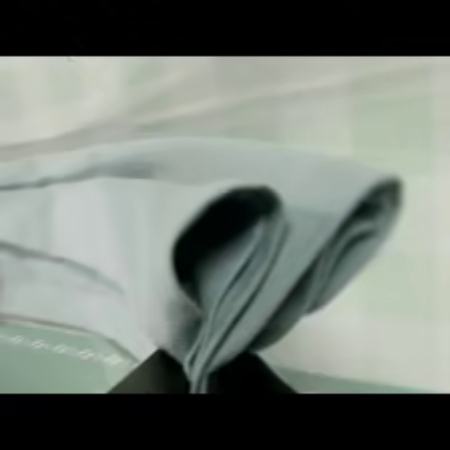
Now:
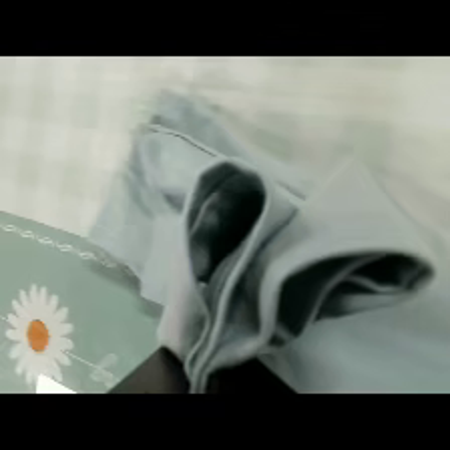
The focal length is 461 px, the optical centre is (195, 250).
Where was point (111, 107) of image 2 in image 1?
out of view
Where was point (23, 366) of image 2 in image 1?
out of view
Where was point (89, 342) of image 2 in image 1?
out of view
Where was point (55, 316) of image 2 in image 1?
out of view
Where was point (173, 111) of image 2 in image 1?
out of view
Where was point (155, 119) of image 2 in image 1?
out of view
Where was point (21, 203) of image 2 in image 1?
out of view
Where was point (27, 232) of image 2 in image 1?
out of view
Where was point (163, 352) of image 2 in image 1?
on the gripper
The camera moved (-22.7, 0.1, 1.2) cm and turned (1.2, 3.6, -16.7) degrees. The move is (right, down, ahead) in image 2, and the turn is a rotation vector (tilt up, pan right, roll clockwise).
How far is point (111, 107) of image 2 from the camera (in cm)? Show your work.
In image 1: out of view, so can't triangulate
Depth ≈ 50.2 cm
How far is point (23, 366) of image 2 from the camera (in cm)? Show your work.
In image 1: out of view, so can't triangulate
Depth ≈ 57.2 cm
